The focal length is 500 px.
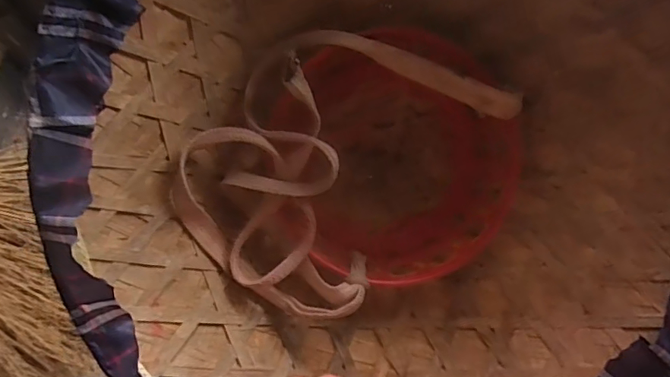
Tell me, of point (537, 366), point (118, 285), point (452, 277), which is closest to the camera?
point (118, 285)

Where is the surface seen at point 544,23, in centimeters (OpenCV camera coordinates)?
(14.6, -11.4, 34.6)

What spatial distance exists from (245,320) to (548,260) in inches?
8.81

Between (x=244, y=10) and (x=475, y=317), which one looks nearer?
(x=244, y=10)

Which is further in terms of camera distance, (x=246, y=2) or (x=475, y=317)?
(x=475, y=317)

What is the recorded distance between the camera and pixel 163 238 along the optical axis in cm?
33.3

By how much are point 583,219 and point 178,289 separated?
11.31 inches

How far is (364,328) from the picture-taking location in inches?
14.90

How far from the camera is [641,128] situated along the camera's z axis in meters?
0.336

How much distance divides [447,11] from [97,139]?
252 mm

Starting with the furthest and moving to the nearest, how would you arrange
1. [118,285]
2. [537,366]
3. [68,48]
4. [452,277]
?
[452,277] → [537,366] → [118,285] → [68,48]

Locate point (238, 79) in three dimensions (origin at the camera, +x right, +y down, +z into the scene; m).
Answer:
(-0.069, -0.078, 0.355)

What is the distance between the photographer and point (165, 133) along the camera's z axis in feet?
1.084

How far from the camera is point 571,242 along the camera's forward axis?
1.178 feet

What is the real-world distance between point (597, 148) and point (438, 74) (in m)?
0.127

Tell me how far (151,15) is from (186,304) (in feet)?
0.611

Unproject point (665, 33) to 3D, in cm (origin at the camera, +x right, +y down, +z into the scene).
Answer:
(20.9, -9.8, 31.4)

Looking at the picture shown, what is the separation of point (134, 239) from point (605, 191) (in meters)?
0.322

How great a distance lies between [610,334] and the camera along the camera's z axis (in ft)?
1.095

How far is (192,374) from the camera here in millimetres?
318

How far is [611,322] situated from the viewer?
33.5cm

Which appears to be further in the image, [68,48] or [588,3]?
[588,3]

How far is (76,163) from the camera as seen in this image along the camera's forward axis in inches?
11.39
